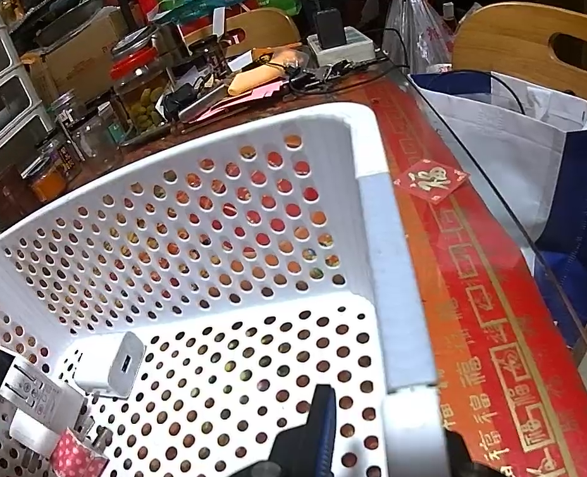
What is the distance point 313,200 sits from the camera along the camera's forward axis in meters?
0.20

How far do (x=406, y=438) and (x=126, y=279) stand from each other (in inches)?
9.21

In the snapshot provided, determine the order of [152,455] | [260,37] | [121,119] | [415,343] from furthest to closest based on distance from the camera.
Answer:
[260,37], [121,119], [152,455], [415,343]

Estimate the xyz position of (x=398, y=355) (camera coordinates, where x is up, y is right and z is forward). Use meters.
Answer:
(-0.023, 0.021, 0.073)

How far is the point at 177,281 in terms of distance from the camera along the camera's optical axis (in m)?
0.25

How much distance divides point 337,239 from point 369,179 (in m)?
0.10

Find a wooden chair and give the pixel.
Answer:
(565, 51)

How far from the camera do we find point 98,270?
9.94 inches

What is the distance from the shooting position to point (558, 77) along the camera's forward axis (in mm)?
430

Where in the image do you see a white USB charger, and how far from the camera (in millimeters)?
(109,365), 228 millimeters

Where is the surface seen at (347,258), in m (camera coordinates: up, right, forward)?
(-0.011, 0.031, 0.220)

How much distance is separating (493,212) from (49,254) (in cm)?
33.3

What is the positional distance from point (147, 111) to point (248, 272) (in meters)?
0.50

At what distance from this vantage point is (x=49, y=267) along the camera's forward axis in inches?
9.87

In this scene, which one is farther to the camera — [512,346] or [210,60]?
[210,60]

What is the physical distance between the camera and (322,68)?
55.6 centimetres

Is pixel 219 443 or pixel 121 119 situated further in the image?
pixel 121 119

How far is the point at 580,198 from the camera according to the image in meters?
0.37

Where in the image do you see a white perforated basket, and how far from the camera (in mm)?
(267, 126), 180 mm

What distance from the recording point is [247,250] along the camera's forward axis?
0.23 m
